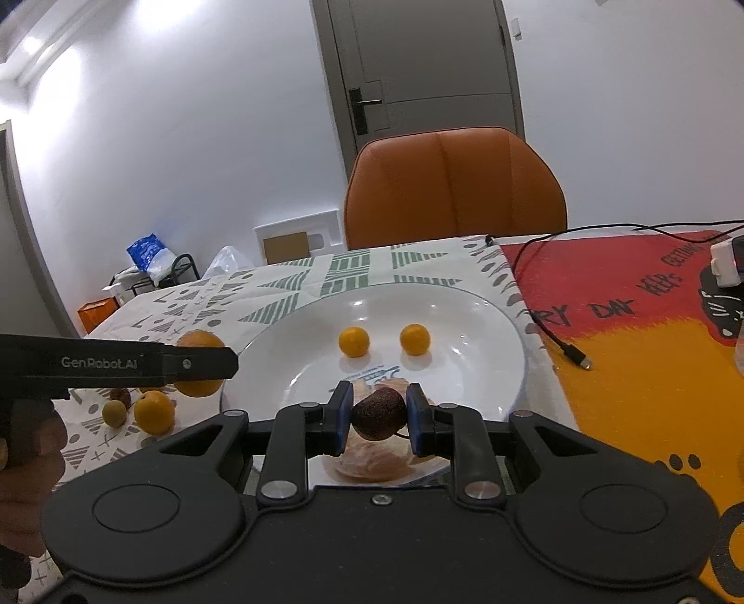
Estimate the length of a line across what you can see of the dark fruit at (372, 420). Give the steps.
Physical span ≈ 2.1 cm
Edges: (356, 432), (404, 399)
Apparent span = √((404 - 356)² + (432 - 399)²) = 58 px
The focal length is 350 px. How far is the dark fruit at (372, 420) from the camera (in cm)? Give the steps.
Distance from the camera = focal length · physical span / apparent span = 350 · 2.1 / 58 = 12.7 cm
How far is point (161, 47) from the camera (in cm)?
121.1
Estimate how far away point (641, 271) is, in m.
0.34
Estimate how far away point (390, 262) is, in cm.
45.8
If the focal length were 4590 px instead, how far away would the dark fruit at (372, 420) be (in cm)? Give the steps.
Distance from the camera = focal length · physical span / apparent span = 4590 · 2.1 / 58 = 166.2 cm
